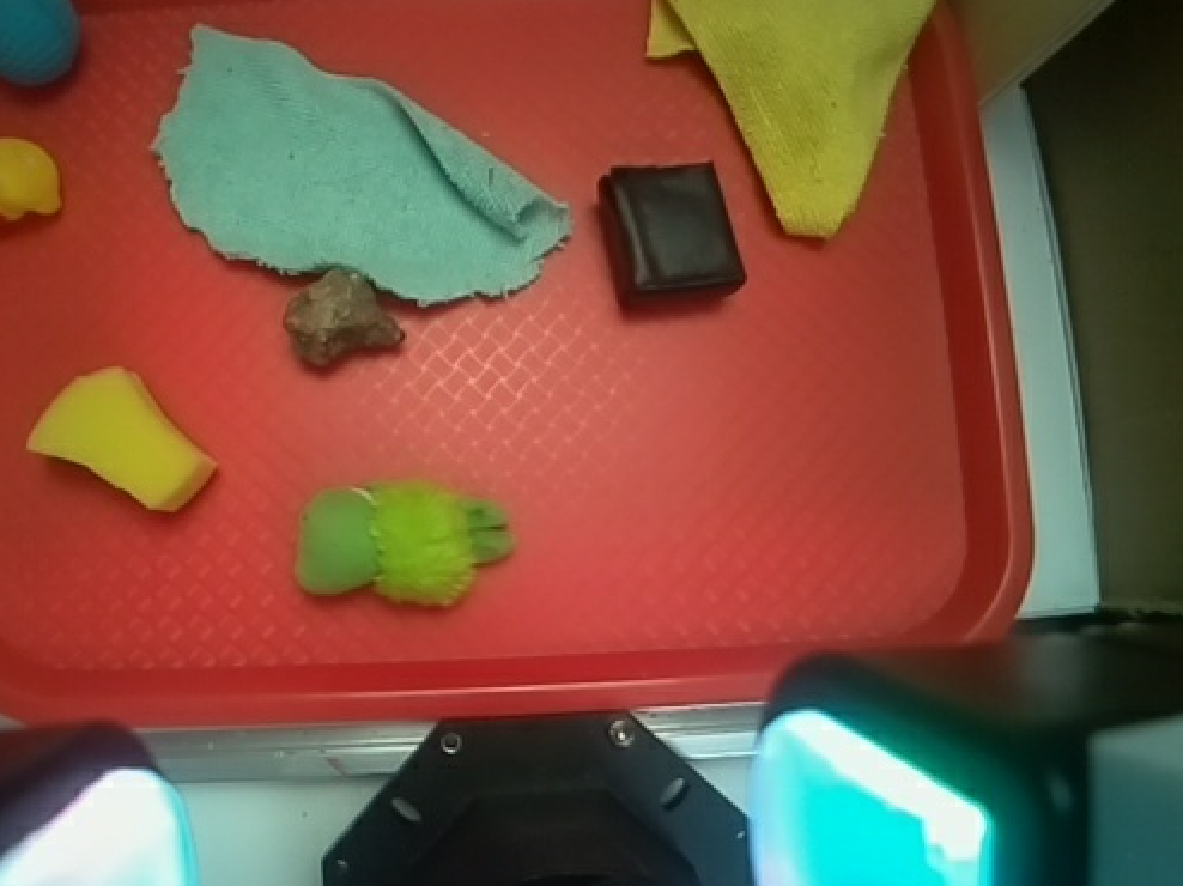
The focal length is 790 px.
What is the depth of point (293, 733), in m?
0.286
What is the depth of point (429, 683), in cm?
27.8
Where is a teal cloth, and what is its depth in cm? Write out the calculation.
Pixel: (336, 173)
Edge pixels: (164, 119), (551, 251)
Size in pixels = √((551 − 164)² + (251 − 119)²) = 409 px
True size ≈ 16.0 cm
Depth = focal length × true size ÷ size in pixels = 790 × 16.0 ÷ 409 = 30.9 cm
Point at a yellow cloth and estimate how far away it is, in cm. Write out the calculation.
Pixel: (815, 51)
Edge pixels: (651, 0), (892, 94)
Size in pixels = √((892 − 651)² + (94 − 0)²) = 259 px
True size ≈ 10.3 cm
Depth = focal length × true size ÷ size in pixels = 790 × 10.3 ÷ 259 = 31.4 cm
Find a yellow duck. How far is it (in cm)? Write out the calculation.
Pixel: (15, 176)
Edge pixels: (5, 138), (26, 214)
Size in pixels = √((26 − 5)² + (214 − 138)²) = 79 px
True size ≈ 2.9 cm
Depth = focal length × true size ÷ size in pixels = 790 × 2.9 ÷ 79 = 29.0 cm
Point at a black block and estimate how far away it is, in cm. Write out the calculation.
Pixel: (676, 231)
Edge pixels: (660, 166), (681, 296)
Size in pixels = √((681 − 660)² + (296 − 166)²) = 132 px
True size ≈ 4.8 cm
Depth = focal length × true size ÷ size in pixels = 790 × 4.8 ÷ 132 = 28.7 cm
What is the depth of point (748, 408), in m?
0.299
